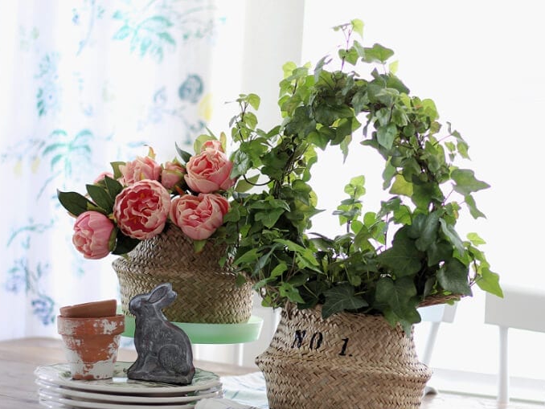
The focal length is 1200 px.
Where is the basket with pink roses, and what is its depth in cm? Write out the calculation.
Pixel: (165, 230)
Edge pixels: (112, 162), (246, 320)
Size in pixels = √((246 - 112)² + (320 - 162)²) = 207 px
Real size ≈ 30.7 cm
Depth = focal length · real size / size in pixels = 1200 · 30.7 / 207 = 178.0 cm
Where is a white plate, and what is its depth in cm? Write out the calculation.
Pixel: (124, 381)
Edge pixels: (37, 376), (220, 382)
Size in pixels = √((220 - 37)² + (382 - 376)²) = 183 px
Real size ≈ 25.4 cm
Depth = focal length · real size / size in pixels = 1200 · 25.4 / 183 = 166.6 cm
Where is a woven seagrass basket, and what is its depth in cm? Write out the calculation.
Pixel: (342, 366)
Edge pixels: (260, 354), (428, 378)
Size in pixels = √((428 - 260)² + (378 - 354)²) = 170 px
Real size ≈ 23.5 cm
Depth = focal length · real size / size in pixels = 1200 · 23.5 / 170 = 165.9 cm
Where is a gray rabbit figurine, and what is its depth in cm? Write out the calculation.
Pixel: (159, 341)
Edge pixels: (149, 292), (168, 382)
Size in pixels = √((168 - 149)² + (382 - 292)²) = 92 px
Real size ≈ 12.8 cm
Depth = focal length · real size / size in pixels = 1200 · 12.8 / 92 = 167.0 cm
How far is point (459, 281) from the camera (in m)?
1.620
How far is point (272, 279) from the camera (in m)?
1.656
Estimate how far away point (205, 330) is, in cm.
182.1
